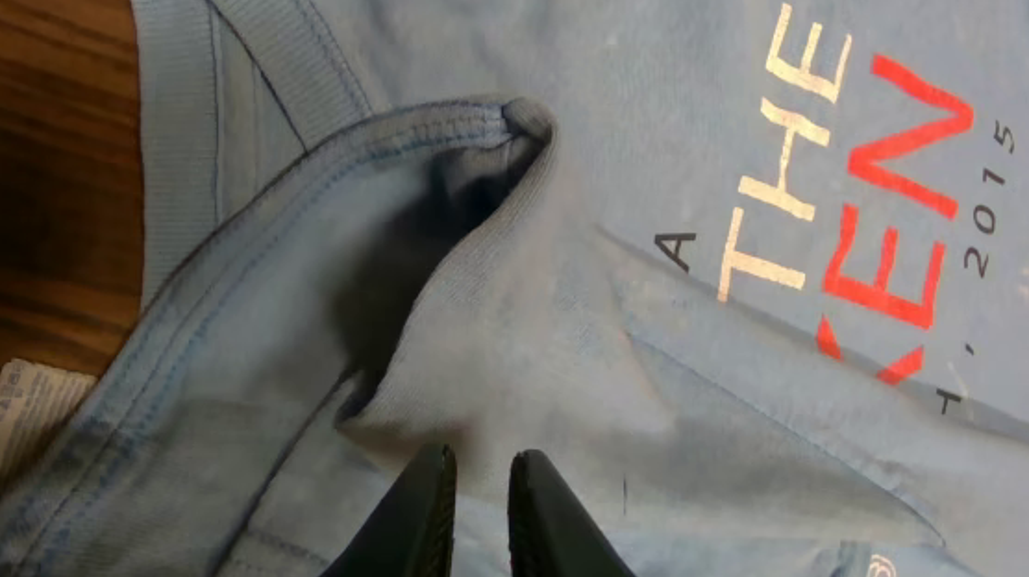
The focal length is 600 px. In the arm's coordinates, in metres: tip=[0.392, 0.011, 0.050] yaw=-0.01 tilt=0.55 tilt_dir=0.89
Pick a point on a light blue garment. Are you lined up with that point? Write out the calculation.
Light blue garment: at (770, 472)
Going straight down, the gripper lands at: (407, 396)
Error right in the image: about 0.120 m
Error up in the image: about -0.037 m
Image right, in the arm's axes = (cos(yaw), sin(yaw)) = (cos(-0.01), sin(-0.01)) = (1.000, -0.010)
Image up, in the arm's axes = (-sin(yaw), cos(yaw)) = (0.010, 1.000)
Move = error right * image right + error up * image up = 0.120 * (1.000, -0.010) + (-0.037) * (0.010, 1.000) = (0.120, -0.038) m
Target = tip + move = (0.392, 0.011) + (0.120, -0.038) = (0.512, -0.027) m
Distance to move = sqrt(0.120^2 + (-0.038)^2) = 0.126 m
Lined up (within 0.02 m)? 0.126 >= 0.02, so no
